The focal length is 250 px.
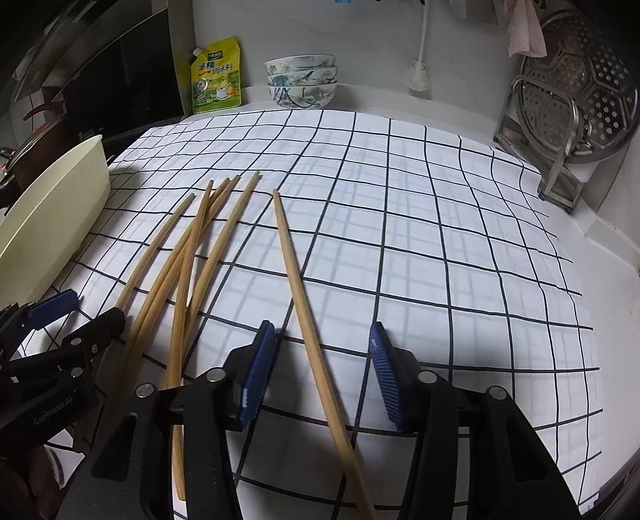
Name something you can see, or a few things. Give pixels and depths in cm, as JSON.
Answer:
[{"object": "others", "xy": [187, 256], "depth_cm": 14.6}, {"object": "single chopstick", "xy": [303, 304], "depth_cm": 13.3}]

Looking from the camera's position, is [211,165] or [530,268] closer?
[530,268]

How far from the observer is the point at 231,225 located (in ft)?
0.565

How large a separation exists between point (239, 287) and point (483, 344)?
151 mm

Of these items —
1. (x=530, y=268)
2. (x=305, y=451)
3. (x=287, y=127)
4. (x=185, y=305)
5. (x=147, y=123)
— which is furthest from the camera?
(x=147, y=123)

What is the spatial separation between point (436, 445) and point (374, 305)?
9.4 cm

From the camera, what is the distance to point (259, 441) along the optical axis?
0.299 feet

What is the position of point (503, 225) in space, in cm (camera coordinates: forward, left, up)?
(18.3, -17.3, 4.5)

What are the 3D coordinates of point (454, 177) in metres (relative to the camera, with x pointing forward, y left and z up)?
(0.229, -0.147, 0.106)

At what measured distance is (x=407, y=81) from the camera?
333 mm

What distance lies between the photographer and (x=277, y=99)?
315 mm

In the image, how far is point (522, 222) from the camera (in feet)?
0.613

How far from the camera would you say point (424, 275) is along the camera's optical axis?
0.150 meters

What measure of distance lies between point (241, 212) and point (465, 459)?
0.223 metres

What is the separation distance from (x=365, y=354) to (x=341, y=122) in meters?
0.288

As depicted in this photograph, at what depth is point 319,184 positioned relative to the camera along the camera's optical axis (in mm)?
209

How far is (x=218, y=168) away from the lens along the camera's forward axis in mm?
234

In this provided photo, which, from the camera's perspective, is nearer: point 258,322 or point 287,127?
point 258,322
